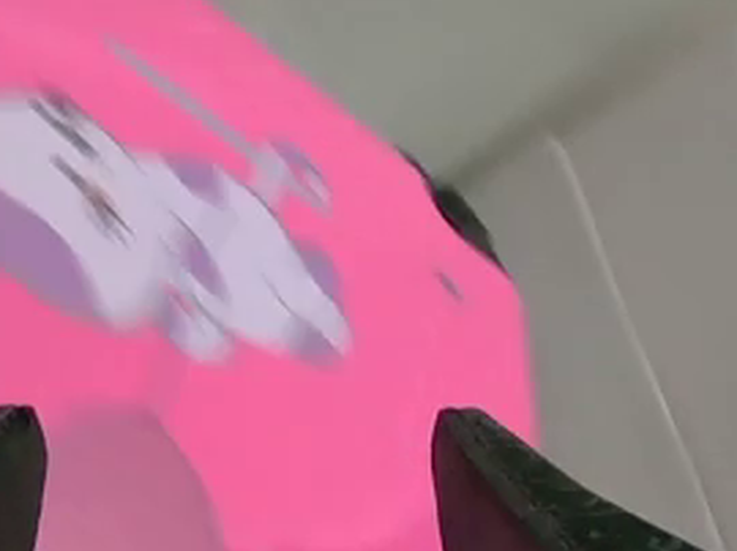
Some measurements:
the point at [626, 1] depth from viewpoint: 84 centimetres
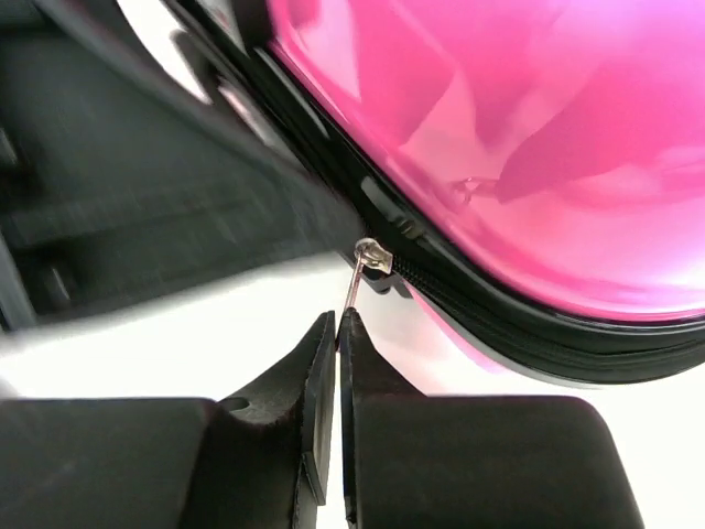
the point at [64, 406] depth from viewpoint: 3 centimetres
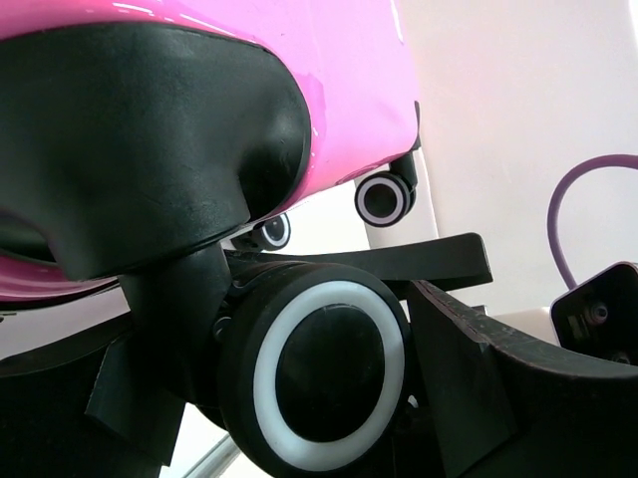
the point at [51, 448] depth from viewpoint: 7 centimetres
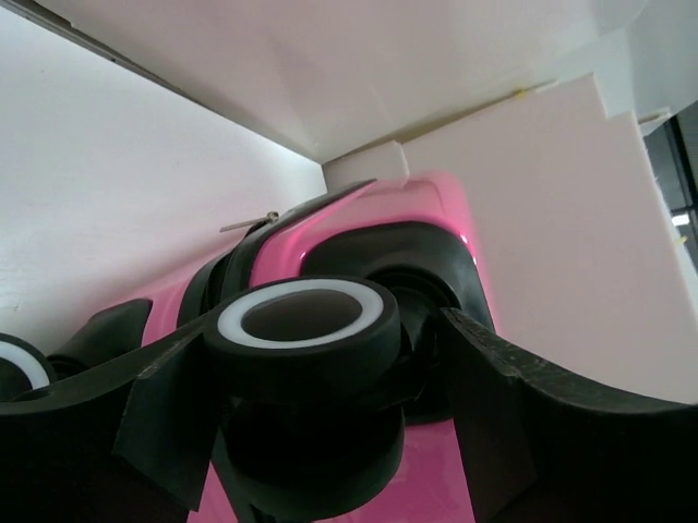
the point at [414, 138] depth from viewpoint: 76 centimetres
